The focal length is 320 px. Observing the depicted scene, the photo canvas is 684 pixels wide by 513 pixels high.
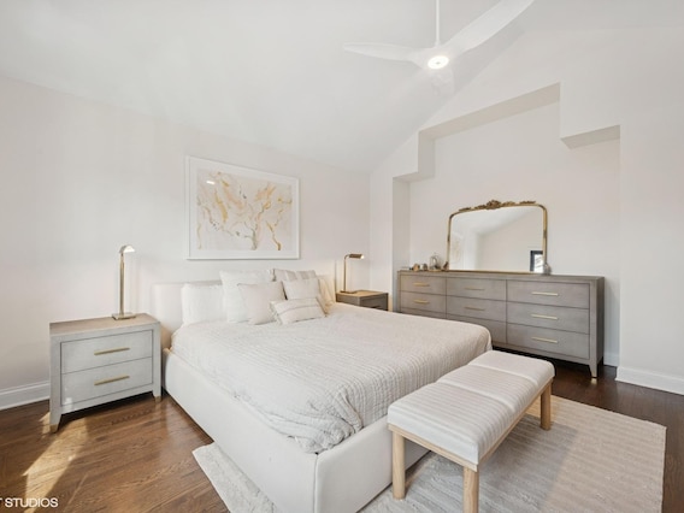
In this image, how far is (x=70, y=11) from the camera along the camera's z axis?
6.72 ft

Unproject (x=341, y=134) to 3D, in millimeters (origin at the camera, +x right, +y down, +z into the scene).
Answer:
(-8, -1500, 3957)

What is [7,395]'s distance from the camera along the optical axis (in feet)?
7.62

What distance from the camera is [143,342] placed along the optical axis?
2.43 m

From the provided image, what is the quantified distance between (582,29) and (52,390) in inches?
203

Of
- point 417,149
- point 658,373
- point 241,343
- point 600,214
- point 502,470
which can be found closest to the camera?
point 502,470

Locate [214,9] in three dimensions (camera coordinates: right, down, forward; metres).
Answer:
(-0.89, -1.73, 2.27)

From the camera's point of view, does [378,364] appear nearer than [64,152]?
Yes

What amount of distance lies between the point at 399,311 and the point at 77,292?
3.53 meters

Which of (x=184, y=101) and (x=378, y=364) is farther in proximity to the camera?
(x=184, y=101)

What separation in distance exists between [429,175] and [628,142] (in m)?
2.18

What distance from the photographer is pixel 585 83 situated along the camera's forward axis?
9.85ft

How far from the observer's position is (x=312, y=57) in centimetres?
287

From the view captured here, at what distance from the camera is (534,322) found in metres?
3.28

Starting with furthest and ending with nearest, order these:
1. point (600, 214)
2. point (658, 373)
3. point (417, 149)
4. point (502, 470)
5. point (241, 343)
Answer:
point (417, 149) → point (600, 214) → point (658, 373) → point (241, 343) → point (502, 470)

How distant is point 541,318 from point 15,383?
4.48 meters

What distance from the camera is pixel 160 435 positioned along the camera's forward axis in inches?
79.7

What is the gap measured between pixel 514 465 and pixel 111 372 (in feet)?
8.62

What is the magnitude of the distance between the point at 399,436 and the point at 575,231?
321cm

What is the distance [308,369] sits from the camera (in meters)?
1.66

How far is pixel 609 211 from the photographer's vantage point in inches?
128

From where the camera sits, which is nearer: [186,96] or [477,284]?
[186,96]

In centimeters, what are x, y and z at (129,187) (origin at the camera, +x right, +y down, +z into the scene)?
(-183, -60, 280)
